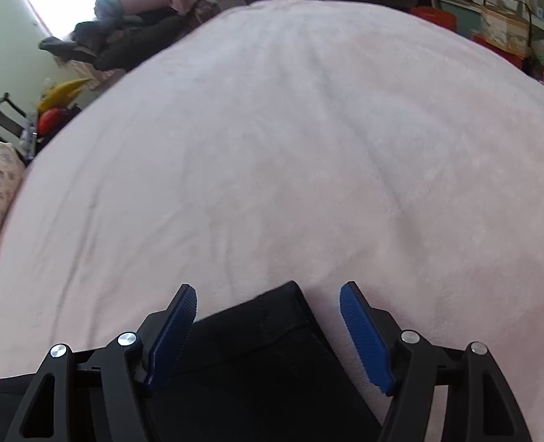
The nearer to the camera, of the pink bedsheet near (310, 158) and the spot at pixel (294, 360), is the spot at pixel (294, 360).
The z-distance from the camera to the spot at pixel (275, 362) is 96 mm.
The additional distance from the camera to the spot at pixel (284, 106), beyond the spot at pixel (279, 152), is 28 mm.
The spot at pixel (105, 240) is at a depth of 205 mm.
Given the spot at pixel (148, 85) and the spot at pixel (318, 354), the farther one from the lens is the spot at pixel (148, 85).
